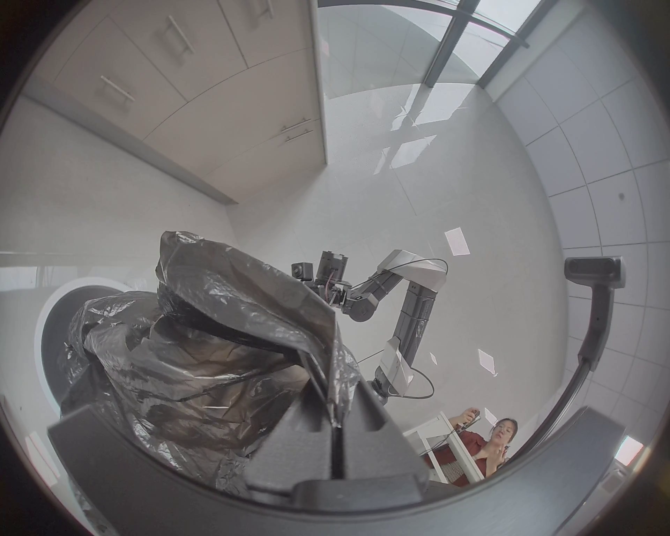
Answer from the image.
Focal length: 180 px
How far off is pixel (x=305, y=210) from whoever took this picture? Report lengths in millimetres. 1134 millimetres
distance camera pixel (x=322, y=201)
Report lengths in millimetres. 1133 millimetres
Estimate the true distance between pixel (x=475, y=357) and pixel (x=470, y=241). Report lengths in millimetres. 956 millimetres
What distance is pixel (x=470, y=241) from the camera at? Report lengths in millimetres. 1143 millimetres
